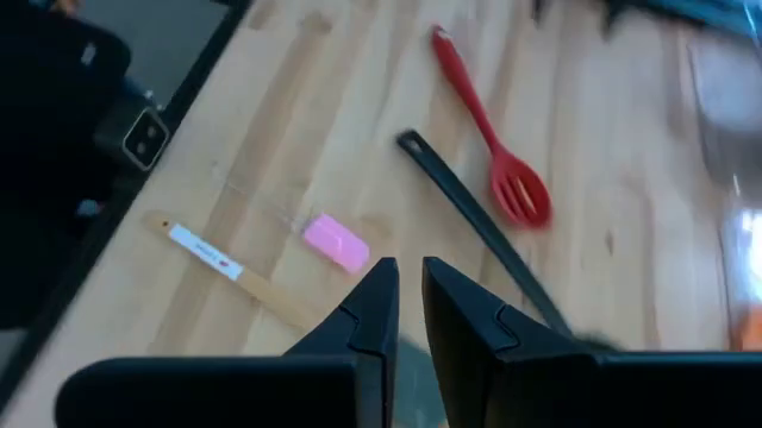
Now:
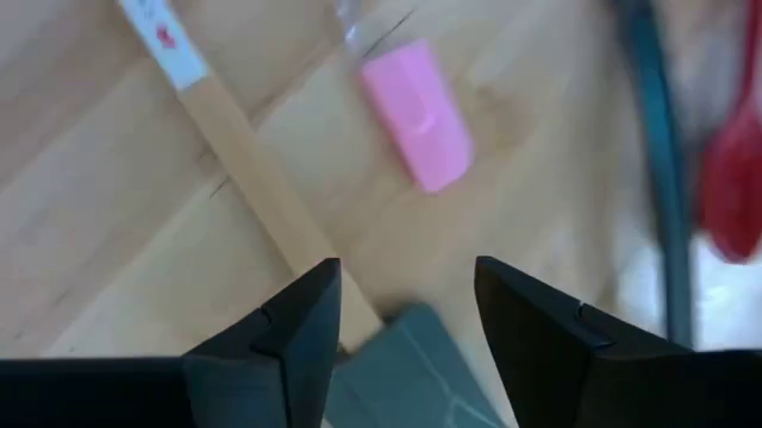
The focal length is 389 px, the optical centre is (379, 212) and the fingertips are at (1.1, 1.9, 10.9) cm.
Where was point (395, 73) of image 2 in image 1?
[317, 231]
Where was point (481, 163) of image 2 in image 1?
[376, 249]
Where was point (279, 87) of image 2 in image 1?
[272, 260]
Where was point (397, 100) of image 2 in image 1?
[323, 242]
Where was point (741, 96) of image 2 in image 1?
[490, 147]
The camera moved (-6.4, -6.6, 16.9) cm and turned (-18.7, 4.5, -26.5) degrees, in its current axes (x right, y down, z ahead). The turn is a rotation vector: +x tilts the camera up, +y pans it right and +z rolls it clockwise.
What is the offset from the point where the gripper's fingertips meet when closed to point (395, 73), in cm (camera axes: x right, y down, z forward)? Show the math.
Match in image 1: (317, 231)
Lens distortion: small
Corrected for the turn = (317, 231) rotated by (18.7, -4.5, 26.5) degrees = (310, 65)
Shift in x = 310 - 395 = -85 px
Pixels from centre = 310 - 379 = -69 px
Depth = (focal length * move right - pixels from centre * move ahead) / shift = (389 * (-6.4) - (-69) * 16.9) / (-85) = (-2489.6 - (-1166.1)) / (-85) = -1323.5 / (-85) = 15.6 cm
Right of the camera = (x - centre x) * depth / focal length = (395 - 379) * 15.6 / 389 = 0.6 cm
Down from the camera = (y - centre y) * depth / focal length = (73 - 212) * 15.6 / 389 = -5.6 cm
From the fingertips = (right, down, depth) - fingertips = (0.6, -5.6, 15.6) - (1.1, 1.9, 10.9) = (-0.5, -7.5, 4.7) cm
Is that point where the fingertips would close? no
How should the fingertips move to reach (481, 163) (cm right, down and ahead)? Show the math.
Match in image 1: (376, 249)
Lens distortion: small
Corrected for the turn = (376, 249) rotated by (18.7, -4.5, 26.5) degrees = (359, 112)
Shift in x = 359 - 481 = -122 px
Pixels from centre = 359 - 379 = -20 px
Depth = (focal length * move right - pixels from centre * move ahead) / shift = (389 * (-6.4) - (-20) * 16.9) / (-122) = (-2489.6 - (-338)) / (-122) = -2151.6 / (-122) = 17.6 cm
Right of the camera = (x - centre x) * depth / focal length = (481 - 379) * 17.6 / 389 = 4.6 cm
Down from the camera = (y - centre y) * depth / focal length = (163 - 212) * 17.6 / 389 = -2.2 cm
From the fingertips = (right, down, depth) - fingertips = (4.6, -2.2, 17.6) - (1.1, 1.9, 10.9) = (3.5, -4.1, 6.7) cm
Is that point where the fingertips would close? no
